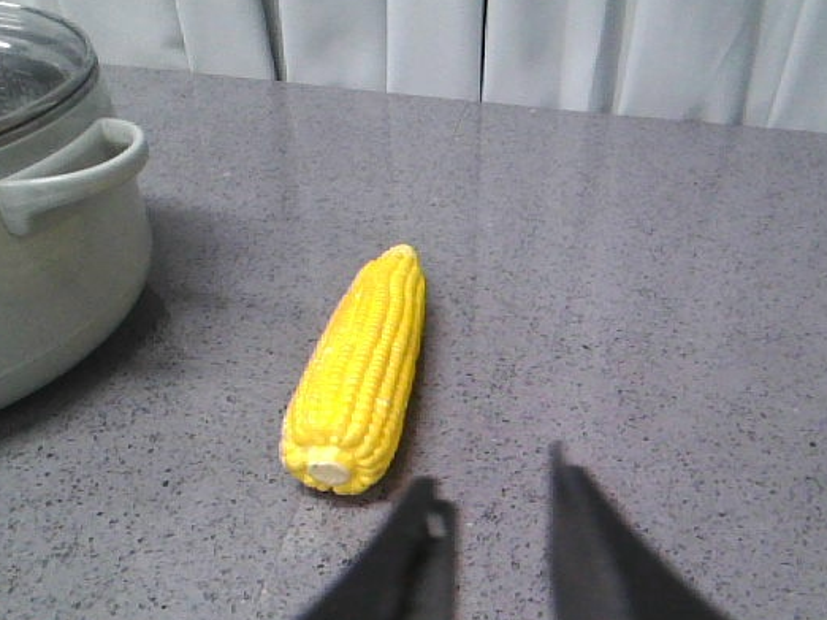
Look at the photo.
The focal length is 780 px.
<question>How far are the gripper fingertips from the yellow corn?</question>
<answer>Around 217 mm</answer>
<question>The pot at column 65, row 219 within 700 mm of the fingers' ends?</question>
<answer>Yes</answer>
